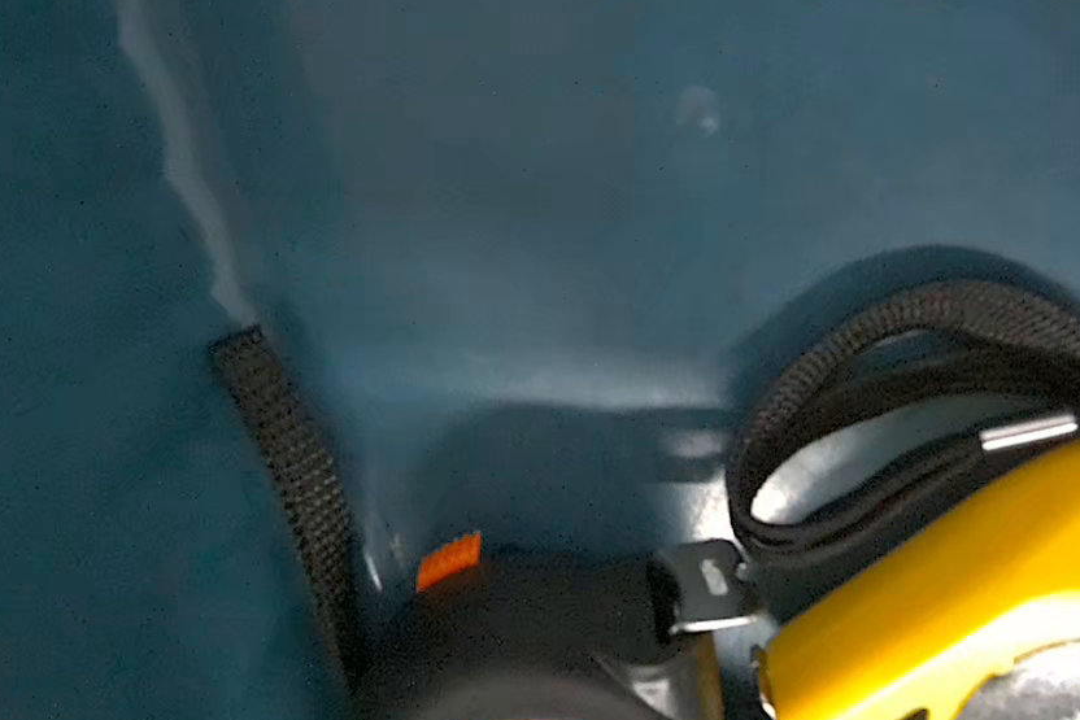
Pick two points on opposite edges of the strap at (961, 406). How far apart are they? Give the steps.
True size ≈ 2.7 cm
Opposite edges: (937, 283), (977, 488)
Size in pixels = √((977 - 937)² + (488 - 283)²) = 209 px
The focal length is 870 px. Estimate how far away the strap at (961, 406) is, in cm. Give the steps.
Distance from the camera = focal length × true size / size in pixels = 870 × 2.7 / 209 = 11.2 cm
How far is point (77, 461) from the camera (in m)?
0.096
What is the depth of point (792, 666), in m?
0.123
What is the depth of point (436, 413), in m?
0.131
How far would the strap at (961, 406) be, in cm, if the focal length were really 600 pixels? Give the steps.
Distance from the camera = focal length × true size / size in pixels = 600 × 2.7 / 209 = 7.8 cm
